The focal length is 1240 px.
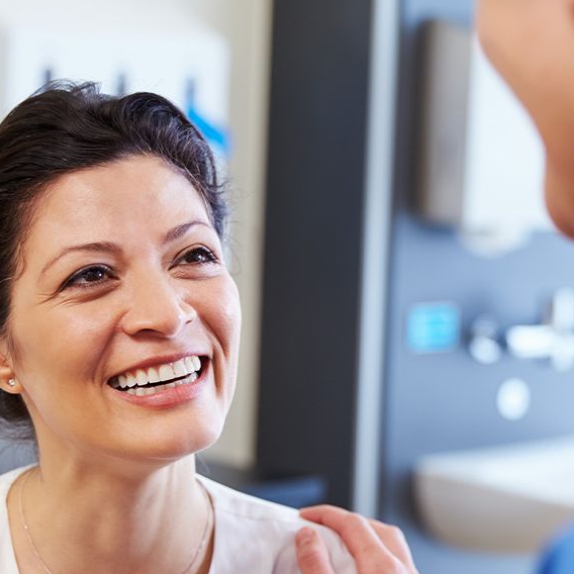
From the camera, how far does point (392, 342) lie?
2729 mm

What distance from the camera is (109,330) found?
1205 millimetres

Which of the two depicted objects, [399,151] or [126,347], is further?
[399,151]

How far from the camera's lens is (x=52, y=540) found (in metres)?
1.31

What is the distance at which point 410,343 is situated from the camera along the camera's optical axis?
108 inches

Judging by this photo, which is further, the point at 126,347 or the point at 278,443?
the point at 278,443

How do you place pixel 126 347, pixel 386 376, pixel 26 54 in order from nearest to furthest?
1. pixel 126 347
2. pixel 26 54
3. pixel 386 376

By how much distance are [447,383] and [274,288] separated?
45 centimetres

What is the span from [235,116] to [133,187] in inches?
64.9

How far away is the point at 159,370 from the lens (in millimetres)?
1209

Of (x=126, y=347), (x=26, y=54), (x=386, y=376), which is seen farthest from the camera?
(x=386, y=376)

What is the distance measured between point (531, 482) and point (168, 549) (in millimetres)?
1608

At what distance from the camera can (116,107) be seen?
4.25ft

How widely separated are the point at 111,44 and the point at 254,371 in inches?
34.6

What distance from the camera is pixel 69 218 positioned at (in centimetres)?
123

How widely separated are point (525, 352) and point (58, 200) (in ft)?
6.06

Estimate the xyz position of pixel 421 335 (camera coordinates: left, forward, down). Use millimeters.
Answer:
(-302, 2772, 107)

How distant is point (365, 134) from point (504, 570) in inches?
43.3

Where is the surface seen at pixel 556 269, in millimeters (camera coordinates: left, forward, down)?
(-667, 3066, -44)

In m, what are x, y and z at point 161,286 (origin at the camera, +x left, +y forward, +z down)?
(0.12, 1.21, 0.00)

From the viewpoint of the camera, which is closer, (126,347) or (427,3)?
(126,347)

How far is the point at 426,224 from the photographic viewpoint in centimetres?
279

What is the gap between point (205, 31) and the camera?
268 centimetres
